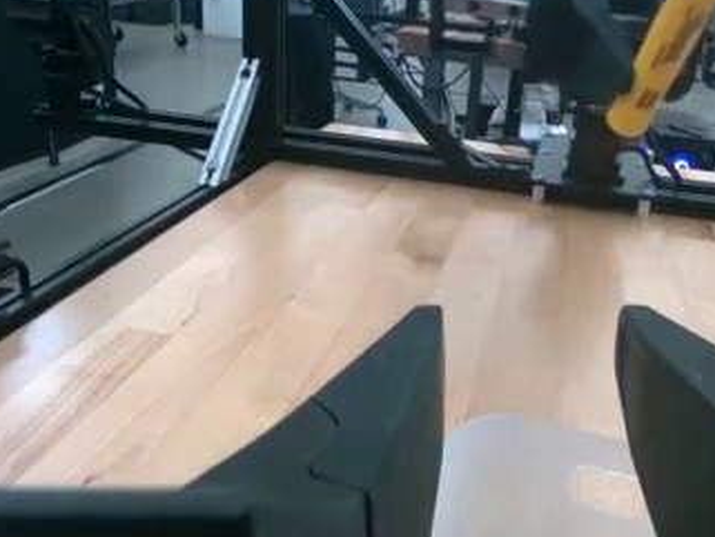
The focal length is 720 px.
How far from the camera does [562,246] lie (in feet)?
2.047

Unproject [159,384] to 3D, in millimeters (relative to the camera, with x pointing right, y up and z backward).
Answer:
(-111, -65, -430)

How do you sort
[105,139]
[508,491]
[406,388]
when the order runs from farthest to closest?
[105,139] > [508,491] > [406,388]

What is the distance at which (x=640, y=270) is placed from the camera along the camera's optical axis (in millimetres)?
580

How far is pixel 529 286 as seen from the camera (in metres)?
0.551

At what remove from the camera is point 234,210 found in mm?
679

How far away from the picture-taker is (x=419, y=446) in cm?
8.9

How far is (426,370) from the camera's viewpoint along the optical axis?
0.088 metres

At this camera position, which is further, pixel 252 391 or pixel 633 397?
pixel 252 391

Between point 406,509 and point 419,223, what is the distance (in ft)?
1.926

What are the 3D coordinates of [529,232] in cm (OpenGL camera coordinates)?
(15.8, 3.3, -64.8)

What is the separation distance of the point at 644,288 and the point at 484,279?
12.8cm

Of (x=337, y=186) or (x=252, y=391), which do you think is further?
(x=337, y=186)

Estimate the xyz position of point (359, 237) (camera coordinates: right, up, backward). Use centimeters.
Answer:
(0.3, 2.8, -62.7)

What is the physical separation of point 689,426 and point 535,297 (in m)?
0.472

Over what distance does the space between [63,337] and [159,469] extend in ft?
0.489

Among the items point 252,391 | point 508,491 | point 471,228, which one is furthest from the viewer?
point 471,228

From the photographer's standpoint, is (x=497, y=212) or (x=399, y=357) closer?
(x=399, y=357)

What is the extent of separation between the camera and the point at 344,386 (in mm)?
77

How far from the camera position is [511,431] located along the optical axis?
386mm

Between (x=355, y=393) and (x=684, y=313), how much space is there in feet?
1.662

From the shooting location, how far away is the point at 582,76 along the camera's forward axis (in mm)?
336

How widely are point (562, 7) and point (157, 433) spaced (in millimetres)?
296
